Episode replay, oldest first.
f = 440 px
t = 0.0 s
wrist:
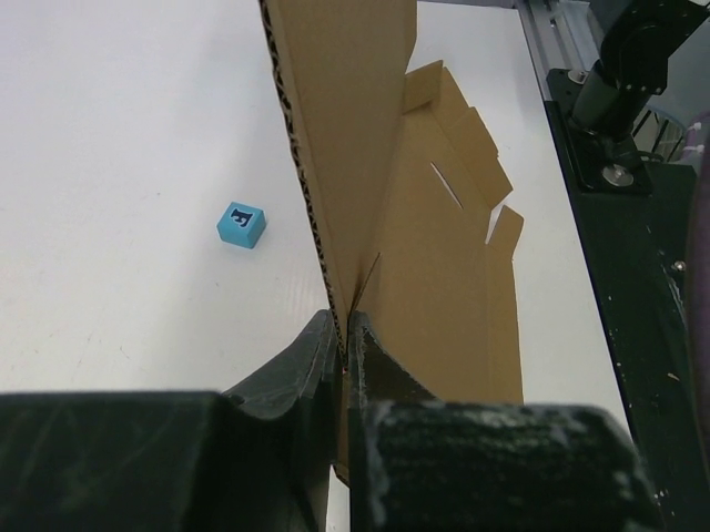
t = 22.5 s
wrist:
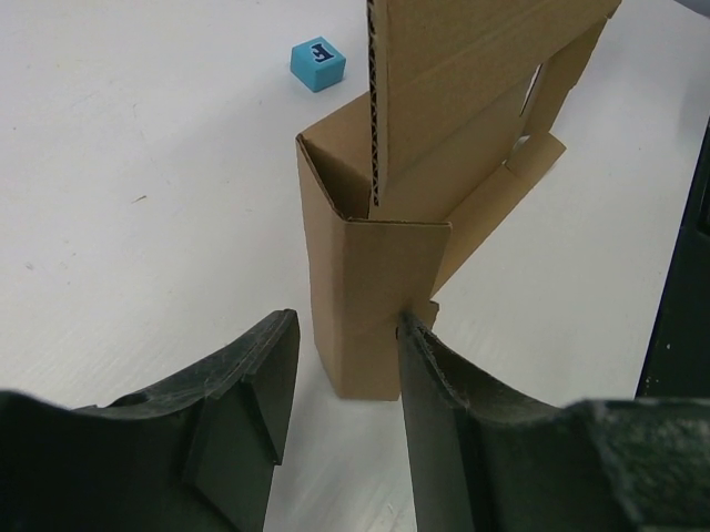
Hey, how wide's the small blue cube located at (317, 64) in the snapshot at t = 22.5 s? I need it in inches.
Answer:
1.5
